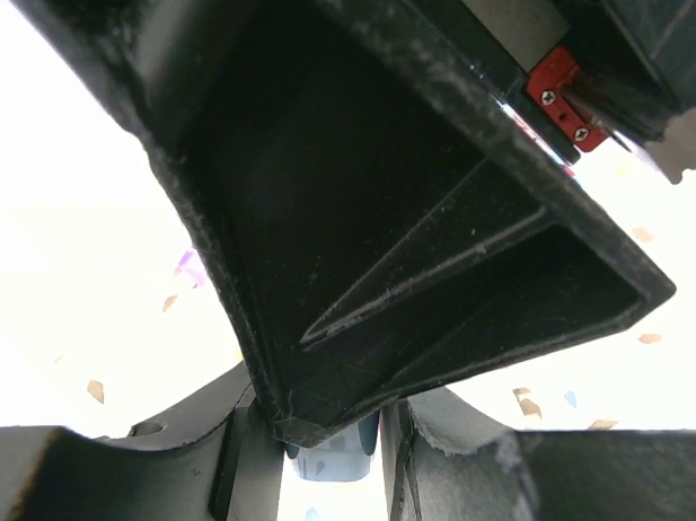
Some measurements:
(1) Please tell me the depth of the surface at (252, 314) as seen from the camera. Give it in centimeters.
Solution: 6.9 centimeters
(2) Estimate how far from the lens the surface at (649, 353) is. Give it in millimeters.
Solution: 247 millimeters
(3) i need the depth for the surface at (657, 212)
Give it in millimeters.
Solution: 293 millimeters
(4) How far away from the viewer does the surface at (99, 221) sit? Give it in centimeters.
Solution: 41.1 centimeters
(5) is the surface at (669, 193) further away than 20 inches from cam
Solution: no
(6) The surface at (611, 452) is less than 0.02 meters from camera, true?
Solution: no
